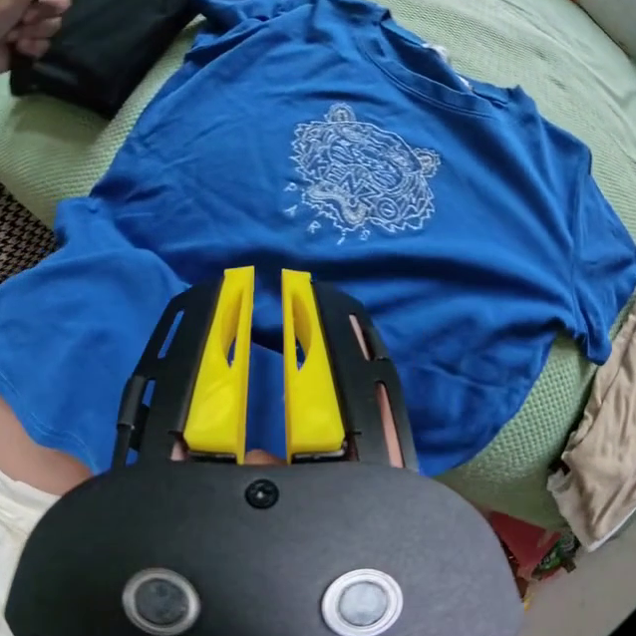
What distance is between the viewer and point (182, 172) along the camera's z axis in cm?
19.3

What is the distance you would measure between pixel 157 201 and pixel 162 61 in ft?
0.684

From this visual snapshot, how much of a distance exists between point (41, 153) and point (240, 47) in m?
0.278

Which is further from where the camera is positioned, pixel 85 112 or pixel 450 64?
pixel 450 64

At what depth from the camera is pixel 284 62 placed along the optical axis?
207 mm

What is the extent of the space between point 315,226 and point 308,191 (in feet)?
0.101

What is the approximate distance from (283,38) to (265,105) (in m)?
0.110

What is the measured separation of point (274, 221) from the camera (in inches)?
7.78

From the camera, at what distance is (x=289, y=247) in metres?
0.197

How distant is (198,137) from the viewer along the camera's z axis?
19.4 centimetres

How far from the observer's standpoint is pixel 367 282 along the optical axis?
201 millimetres

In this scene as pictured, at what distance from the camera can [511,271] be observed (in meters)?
0.212

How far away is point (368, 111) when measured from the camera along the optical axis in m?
0.216

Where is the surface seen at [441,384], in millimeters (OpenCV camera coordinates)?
(94, 51, 203)

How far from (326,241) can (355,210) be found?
3.6 centimetres

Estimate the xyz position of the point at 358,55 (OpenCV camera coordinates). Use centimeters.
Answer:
(5.7, -27.6, 21.4)

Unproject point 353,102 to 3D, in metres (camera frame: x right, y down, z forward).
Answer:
(0.042, -0.201, 0.215)

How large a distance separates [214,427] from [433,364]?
178 mm

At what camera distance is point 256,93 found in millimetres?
203
